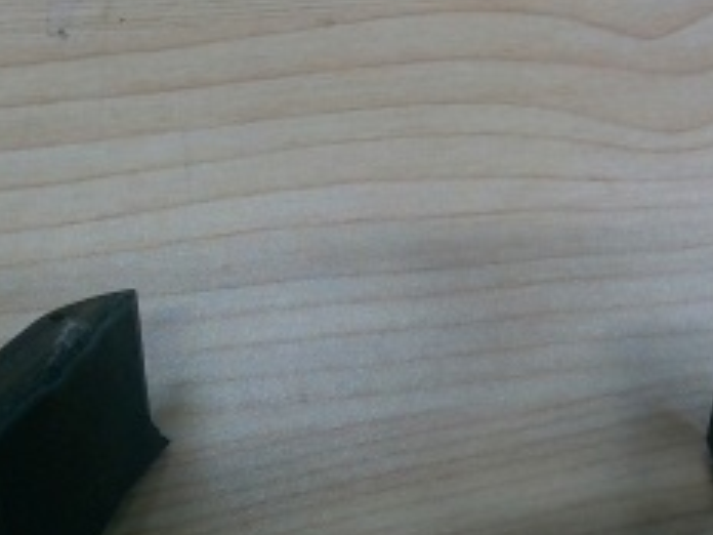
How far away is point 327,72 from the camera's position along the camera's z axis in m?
0.135

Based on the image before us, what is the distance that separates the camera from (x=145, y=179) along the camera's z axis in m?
0.123

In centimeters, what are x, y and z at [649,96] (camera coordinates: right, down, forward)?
(5.8, -3.3, 13.1)

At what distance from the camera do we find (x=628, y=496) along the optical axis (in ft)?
0.309

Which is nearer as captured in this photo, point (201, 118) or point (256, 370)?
point (256, 370)

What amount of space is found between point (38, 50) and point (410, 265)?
8.9 centimetres

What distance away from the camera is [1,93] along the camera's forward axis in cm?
13.3

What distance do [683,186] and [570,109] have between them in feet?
0.085

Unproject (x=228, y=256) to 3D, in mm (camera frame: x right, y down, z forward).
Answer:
(-22, -2, 115)

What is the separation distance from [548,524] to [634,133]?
2.96 inches

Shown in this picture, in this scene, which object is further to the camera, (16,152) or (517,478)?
(16,152)

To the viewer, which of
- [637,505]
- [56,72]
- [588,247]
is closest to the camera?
[637,505]

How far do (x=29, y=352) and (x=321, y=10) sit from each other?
0.099m

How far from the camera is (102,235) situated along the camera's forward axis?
117mm

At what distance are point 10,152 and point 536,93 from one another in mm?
101

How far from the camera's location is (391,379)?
0.104m

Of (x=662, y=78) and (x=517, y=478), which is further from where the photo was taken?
(x=662, y=78)

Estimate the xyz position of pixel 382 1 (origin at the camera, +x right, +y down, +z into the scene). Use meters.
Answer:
(0.006, -0.056, 0.145)

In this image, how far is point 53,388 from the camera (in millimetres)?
68

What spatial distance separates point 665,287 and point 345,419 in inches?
2.28

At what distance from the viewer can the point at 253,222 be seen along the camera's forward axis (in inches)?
4.65

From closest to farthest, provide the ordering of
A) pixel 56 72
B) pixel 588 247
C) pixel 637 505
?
pixel 637 505 → pixel 588 247 → pixel 56 72

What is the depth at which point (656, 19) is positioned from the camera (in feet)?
0.467
